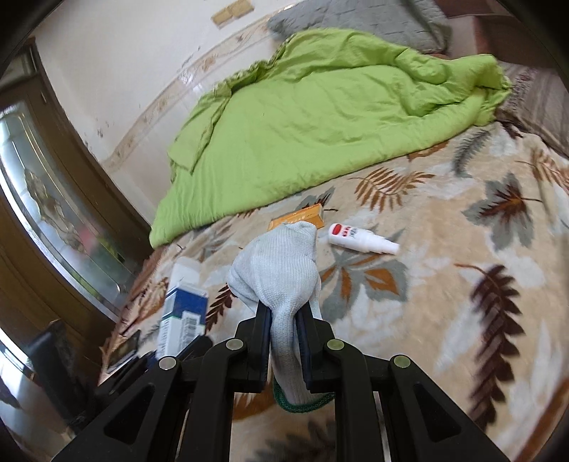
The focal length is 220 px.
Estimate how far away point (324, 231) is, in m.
0.337
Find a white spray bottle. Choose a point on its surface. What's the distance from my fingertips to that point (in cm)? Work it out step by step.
Where the fingertips would meet: pixel (282, 305), depth ≈ 12.9 cm
White spray bottle: pixel (359, 238), depth ≈ 26.1 cm
Ahead = object depth - fingertip depth = 26.1 - 12.9 = 13.2 cm
Right of the fingertips ≈ 9.8 cm
Down from the fingertips ≈ -4.5 cm
Distance = √(ahead² + right² + down²) = √(13.2² + 9.8² + (-4.5)²) = 17.0 cm
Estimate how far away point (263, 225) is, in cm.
46.9
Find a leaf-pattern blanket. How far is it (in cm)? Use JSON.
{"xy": [462, 284], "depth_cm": 15.8}
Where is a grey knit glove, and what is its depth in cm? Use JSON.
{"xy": [281, 281], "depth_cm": 10.8}
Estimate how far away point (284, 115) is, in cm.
51.1
